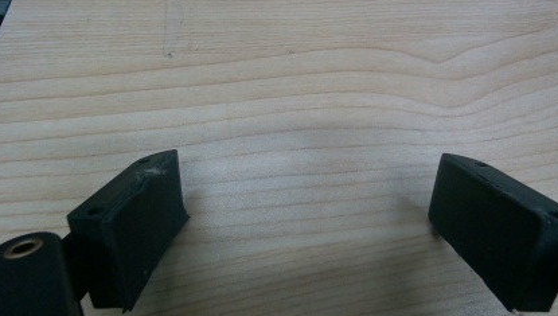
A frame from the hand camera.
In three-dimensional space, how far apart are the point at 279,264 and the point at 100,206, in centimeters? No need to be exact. Taking depth into account, the point at 279,264 and the point at 100,206 are 6 centimeters apart.
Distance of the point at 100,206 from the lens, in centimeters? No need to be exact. The point at 100,206 is at a depth of 6 centimeters.
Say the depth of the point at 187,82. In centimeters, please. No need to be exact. From the lens, the point at 187,82 is about 13 centimeters away.
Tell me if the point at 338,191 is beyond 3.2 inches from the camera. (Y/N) Y
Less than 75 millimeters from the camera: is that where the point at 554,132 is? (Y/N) N
